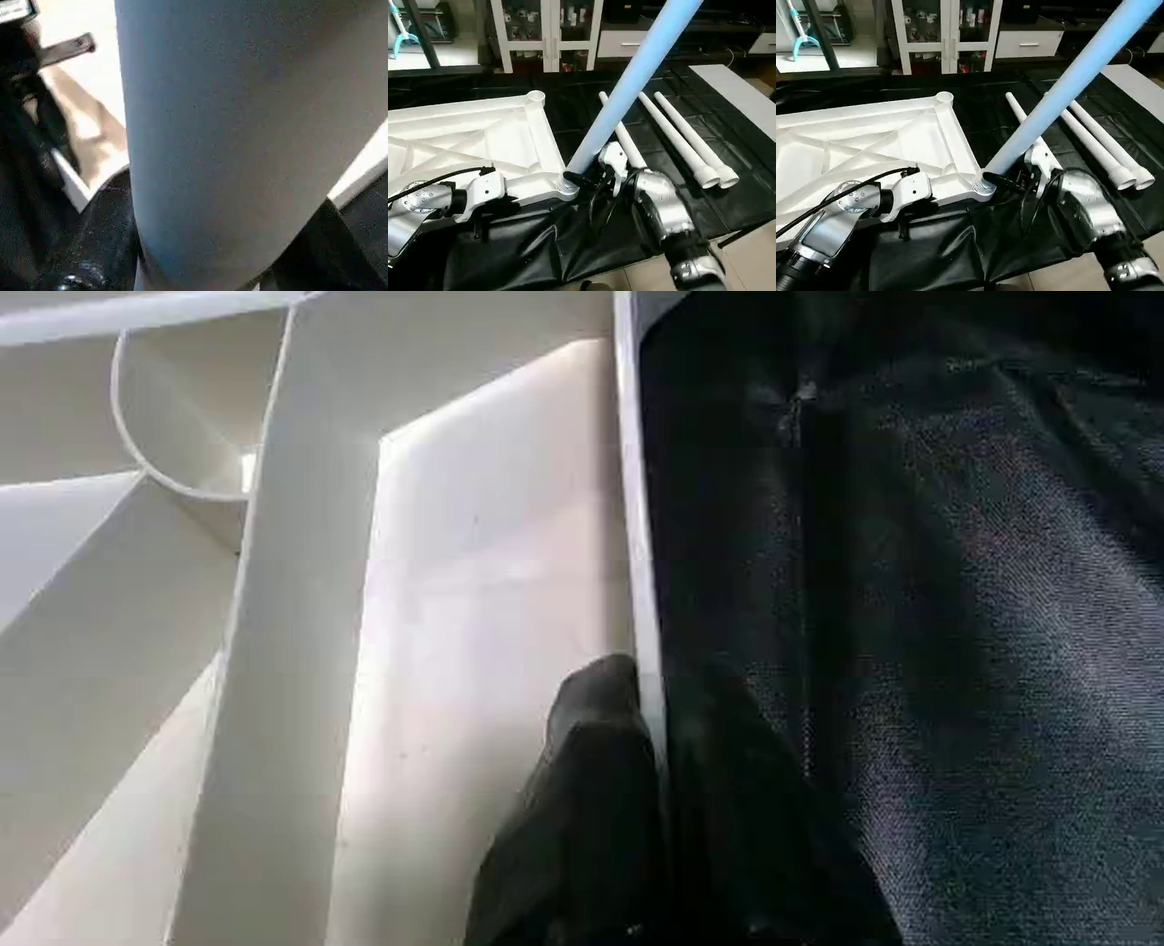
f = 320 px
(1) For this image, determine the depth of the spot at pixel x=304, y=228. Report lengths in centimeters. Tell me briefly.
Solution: Close to 7.8 centimeters.
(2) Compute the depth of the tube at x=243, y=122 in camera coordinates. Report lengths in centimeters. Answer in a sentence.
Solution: I'd estimate 4.8 centimeters.
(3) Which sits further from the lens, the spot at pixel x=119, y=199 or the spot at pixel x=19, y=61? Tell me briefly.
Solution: Looks like the spot at pixel x=19, y=61.
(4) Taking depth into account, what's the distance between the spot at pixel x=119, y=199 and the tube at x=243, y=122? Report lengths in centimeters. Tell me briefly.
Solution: About 4.7 centimeters, straight-line.
